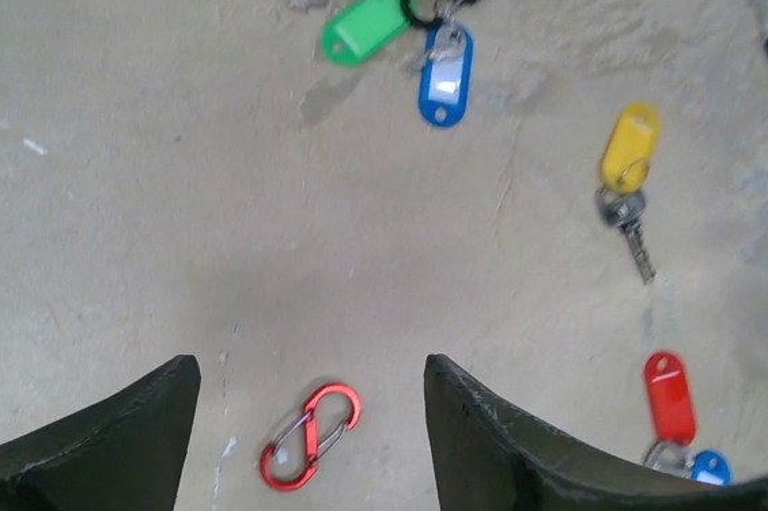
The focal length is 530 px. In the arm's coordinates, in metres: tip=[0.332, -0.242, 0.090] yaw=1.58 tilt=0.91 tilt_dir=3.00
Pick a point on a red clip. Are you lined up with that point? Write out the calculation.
Red clip: pixel (316, 449)
Spot straight below the gripper: (284, 349)
Offset right in the picture ≈ 0.014 m
Offset up in the picture ≈ -0.042 m
Picture right, in the arm's axes = (cos(yaw), sin(yaw)) = (cos(1.58), sin(1.58)) = (-0.009, 1.000)
Picture up, in the arm's axes = (-sin(yaw), cos(yaw)) = (-1.000, -0.009)
Move = offset right × picture right + offset up × picture up = 0.014 × (-0.009, 1.000) + (-0.042) × (-1.000, -0.009) = (0.042, 0.014) m
Target = tip + move = (0.332, -0.242) + (0.042, 0.014) = (0.374, -0.228) m
Length of the move = √(0.042² + 0.014²) = 0.044 m
Lined up (within 0.02 m)? 0.044 ≥ 0.02, so no
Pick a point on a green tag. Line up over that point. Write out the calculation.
Green tag: pixel (367, 25)
Spot straight below the gripper: (284, 349)
Offset right in the picture ≈ 0.034 m
Offset up in the picture ≈ 0.141 m
Picture right, in the arm's axes = (cos(yaw), sin(yaw)) = (cos(1.58), sin(1.58)) = (-0.009, 1.000)
Picture up, in the arm's axes = (-sin(yaw), cos(yaw)) = (-1.000, -0.009)
Move = offset right × picture right + offset up × picture up = 0.034 × (-0.009, 1.000) + 0.141 × (-1.000, -0.009) = (-0.141, 0.033) m
Target = tip + move = (0.332, -0.242) + (-0.141, 0.033) = (0.191, -0.209) m
Length of the move = √((-0.141)² + 0.033²) = 0.145 m
Lined up before moving (within 0.02 m)? 0.145 ≥ 0.02, so no
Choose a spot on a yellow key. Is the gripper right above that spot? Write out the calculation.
Yellow key: pixel (624, 167)
Spot straight below the gripper: (284, 349)
Offset right in the picture ≈ 0.162 m
Offset up in the picture ≈ 0.085 m
Picture right, in the arm's axes = (cos(yaw), sin(yaw)) = (cos(1.58), sin(1.58)) = (-0.009, 1.000)
Picture up, in the arm's axes = (-sin(yaw), cos(yaw)) = (-1.000, -0.009)
Move = offset right × picture right + offset up × picture up = 0.162 × (-0.009, 1.000) + 0.085 × (-1.000, -0.009) = (-0.086, 0.161) m
Target = tip + move = (0.332, -0.242) + (-0.086, 0.161) = (0.246, -0.081) m
Length of the move = √((-0.086)² + 0.161²) = 0.183 m
Lined up (within 0.02 m)? 0.183 ≥ 0.02, so no
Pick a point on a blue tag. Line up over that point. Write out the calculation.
Blue tag: pixel (443, 99)
Spot straight below the gripper: (284, 349)
Offset right in the picture ≈ 0.070 m
Offset up in the picture ≈ 0.111 m
Picture right, in the arm's axes = (cos(yaw), sin(yaw)) = (cos(1.58), sin(1.58)) = (-0.009, 1.000)
Picture up, in the arm's axes = (-sin(yaw), cos(yaw)) = (-1.000, -0.009)
Move = offset right × picture right + offset up × picture up = 0.070 × (-0.009, 1.000) + 0.111 × (-1.000, -0.009) = (-0.112, 0.069) m
Target = tip + move = (0.332, -0.242) + (-0.112, 0.069) = (0.220, -0.173) m
Length of the move = √((-0.112)² + 0.069²) = 0.132 m
Lined up before moving (within 0.02 m)? 0.132 ≥ 0.02, so no
